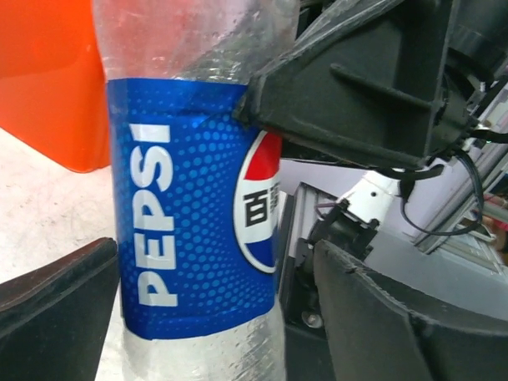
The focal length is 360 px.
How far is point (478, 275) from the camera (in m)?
0.79
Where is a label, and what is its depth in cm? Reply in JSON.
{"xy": [195, 163], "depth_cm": 10.1}
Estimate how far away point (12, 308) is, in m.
0.08
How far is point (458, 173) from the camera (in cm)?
72.7
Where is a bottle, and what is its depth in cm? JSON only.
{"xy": [185, 49], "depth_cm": 9.7}
